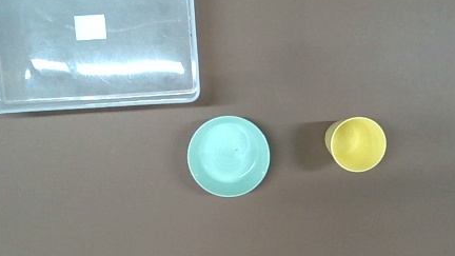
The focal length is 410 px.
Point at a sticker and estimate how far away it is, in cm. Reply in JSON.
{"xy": [92, 25], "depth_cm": 60.6}
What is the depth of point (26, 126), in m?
0.618
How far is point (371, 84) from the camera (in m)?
0.633
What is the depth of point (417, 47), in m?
0.629
